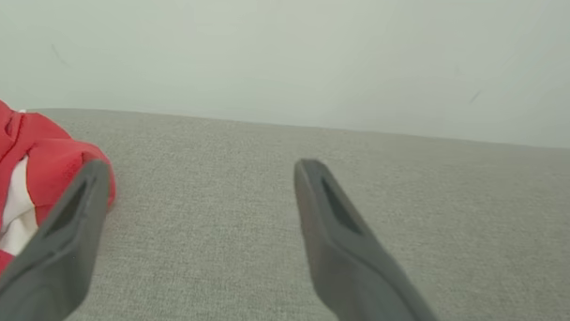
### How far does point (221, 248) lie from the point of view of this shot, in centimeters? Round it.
Roughly 29 cm.

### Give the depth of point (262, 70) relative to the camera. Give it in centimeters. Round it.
That's 63 cm.

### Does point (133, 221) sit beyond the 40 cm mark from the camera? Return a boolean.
False

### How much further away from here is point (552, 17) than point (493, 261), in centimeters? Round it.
Around 31 cm deeper.

